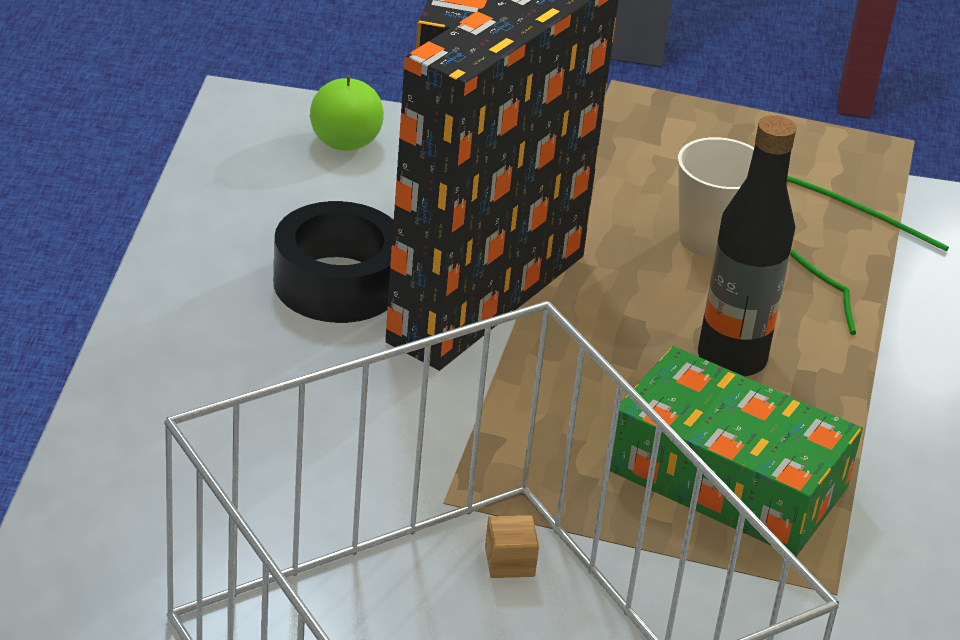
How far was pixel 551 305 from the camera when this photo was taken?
1563 millimetres

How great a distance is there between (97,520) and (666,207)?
65.1cm

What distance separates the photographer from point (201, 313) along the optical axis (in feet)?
5.997

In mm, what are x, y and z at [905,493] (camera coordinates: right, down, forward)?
(338, 138, 1719)

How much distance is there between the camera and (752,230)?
1730 millimetres

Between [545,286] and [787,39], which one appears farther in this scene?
[787,39]

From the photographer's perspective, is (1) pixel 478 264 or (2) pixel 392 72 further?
(2) pixel 392 72

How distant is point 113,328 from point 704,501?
0.514 metres

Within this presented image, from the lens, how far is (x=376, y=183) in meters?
2.001

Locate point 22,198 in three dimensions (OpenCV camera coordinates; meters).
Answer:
(-0.716, -0.190, 3.388)

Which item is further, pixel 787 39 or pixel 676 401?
pixel 787 39

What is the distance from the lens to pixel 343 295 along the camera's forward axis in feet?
5.956

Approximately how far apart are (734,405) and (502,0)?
14.54 inches

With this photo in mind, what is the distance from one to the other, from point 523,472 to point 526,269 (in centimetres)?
24.0

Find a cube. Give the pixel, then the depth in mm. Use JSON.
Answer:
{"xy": [511, 546], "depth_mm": 1587}

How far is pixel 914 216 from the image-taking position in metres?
2.029

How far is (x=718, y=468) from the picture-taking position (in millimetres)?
1646

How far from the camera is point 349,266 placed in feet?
5.960
